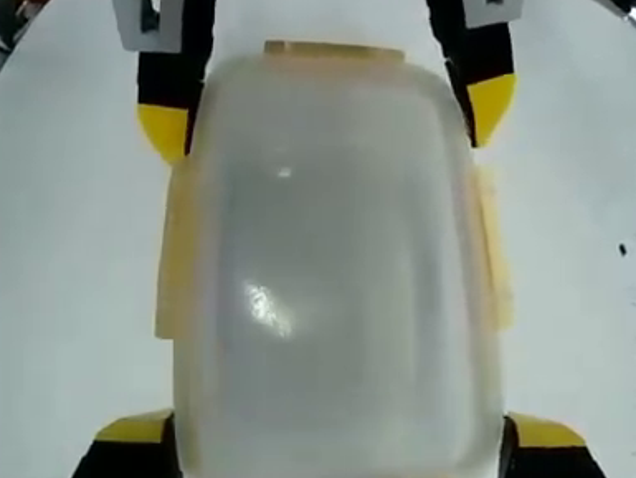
Estimate the real-world distance between the spot at (303,290) and the spot at (346,9).
Answer:
24.9 cm
Distance, the spot at (534,23) to the spot at (298,313)?
Answer:
41.5 cm
Let me check the distance from the spot at (283,32) to the spot at (484,139).
Answer:
18.6 cm
How far does the camera sit from the spot at (534,23)?
Answer:
29.4 cm
Say whether the spot at (484,139) is located less than 20 cm from the camera that shot this. True or false?
Answer:
true
